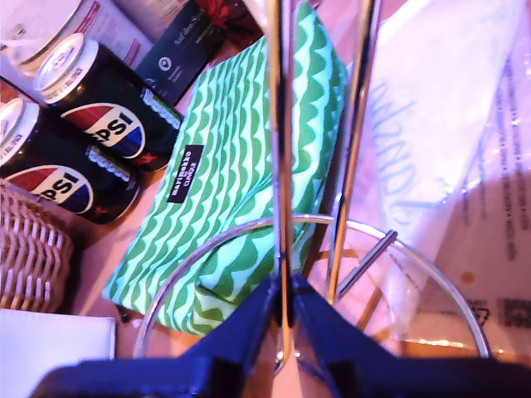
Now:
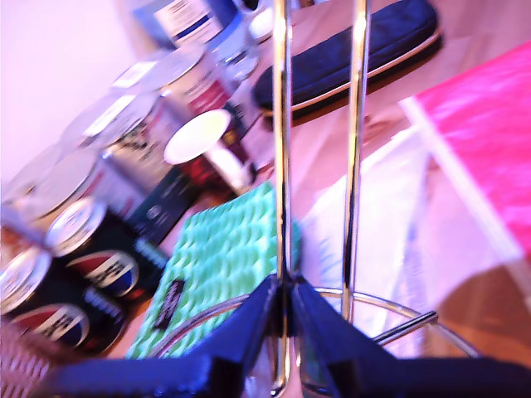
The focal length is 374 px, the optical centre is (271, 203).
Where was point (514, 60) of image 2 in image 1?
out of view
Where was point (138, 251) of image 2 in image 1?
[146, 106]
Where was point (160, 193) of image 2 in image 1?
[173, 39]
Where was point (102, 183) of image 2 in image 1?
[98, 19]
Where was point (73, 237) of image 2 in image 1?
[61, 80]
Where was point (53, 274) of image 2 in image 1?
[46, 126]
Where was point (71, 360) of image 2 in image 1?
[84, 225]
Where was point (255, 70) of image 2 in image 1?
out of view
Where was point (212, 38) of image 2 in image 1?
out of view
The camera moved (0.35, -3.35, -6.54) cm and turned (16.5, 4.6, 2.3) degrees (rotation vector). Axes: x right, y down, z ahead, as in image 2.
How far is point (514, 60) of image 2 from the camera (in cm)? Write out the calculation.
In image 1: out of view, so can't triangulate
Depth ≈ 36.5 cm
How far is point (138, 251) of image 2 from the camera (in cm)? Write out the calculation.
In image 1: (146, 106)
Lens distortion: small
Without the rotation = (146, 106) rotated by (-16.5, -4.6, -2.3) degrees = (114, 220)
Parallax in y = 220 − 251 = -31 px
Pixels from centre = 220 − 203 = 17 px
Depth = (focal length × move down − pixels from centre × move ahead) ÷ parallax = (374 × (-3.35) − 17 × (-6.54)) ÷ (-31) = (-1252.9 − (-111.18)) ÷ (-31) = -1141.72 ÷ (-31) = 36.8 cm
